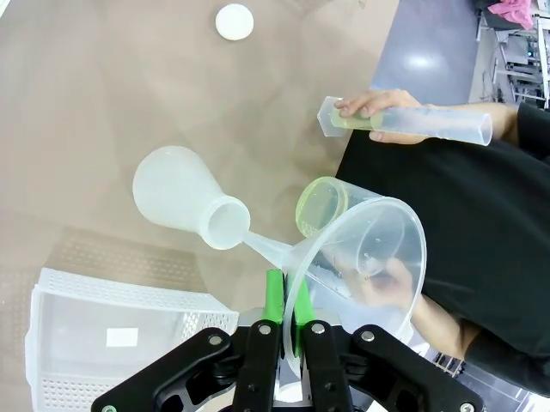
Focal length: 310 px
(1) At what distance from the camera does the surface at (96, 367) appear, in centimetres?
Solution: Roughly 38.7 cm from the viewpoint.
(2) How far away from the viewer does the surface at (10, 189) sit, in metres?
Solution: Depth: 0.267 m.
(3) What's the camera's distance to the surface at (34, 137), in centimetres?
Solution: The depth is 27.2 cm.
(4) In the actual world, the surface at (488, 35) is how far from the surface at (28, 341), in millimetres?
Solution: They're about 4529 mm apart.
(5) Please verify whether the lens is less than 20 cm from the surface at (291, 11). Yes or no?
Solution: no
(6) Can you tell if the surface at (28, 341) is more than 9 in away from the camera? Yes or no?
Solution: yes
